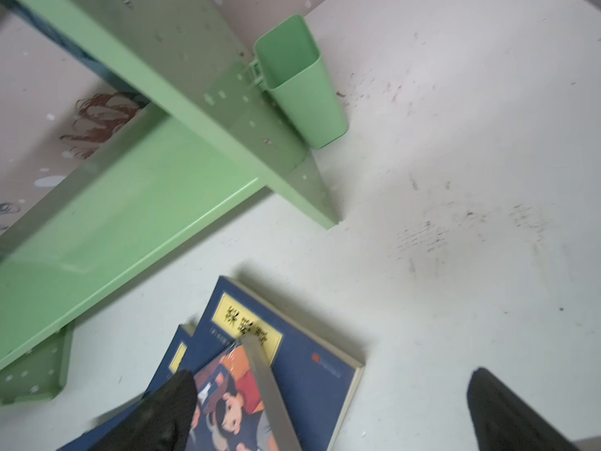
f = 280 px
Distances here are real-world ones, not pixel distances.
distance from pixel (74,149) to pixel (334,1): 23 inches
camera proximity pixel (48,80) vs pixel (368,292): pixel (368,292)
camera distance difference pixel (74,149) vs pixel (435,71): 13 inches
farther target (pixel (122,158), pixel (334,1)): pixel (334,1)
